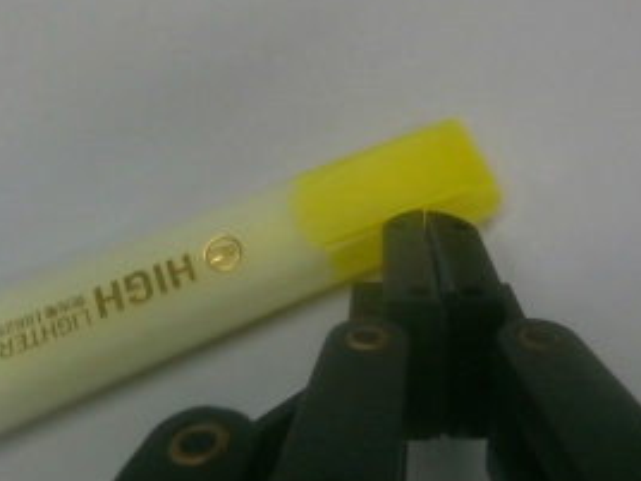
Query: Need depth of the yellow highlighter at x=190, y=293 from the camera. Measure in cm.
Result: It's about 10.3 centimeters away.
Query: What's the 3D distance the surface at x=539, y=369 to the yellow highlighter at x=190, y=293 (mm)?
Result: About 66 millimeters apart.
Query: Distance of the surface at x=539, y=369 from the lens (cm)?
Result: The surface at x=539, y=369 sits about 6.4 centimeters away.
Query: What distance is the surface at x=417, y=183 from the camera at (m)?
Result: Approximately 0.100 meters.
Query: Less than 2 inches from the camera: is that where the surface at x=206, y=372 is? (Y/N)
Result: N
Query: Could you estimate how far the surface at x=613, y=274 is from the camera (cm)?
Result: 10.6 centimeters, roughly.
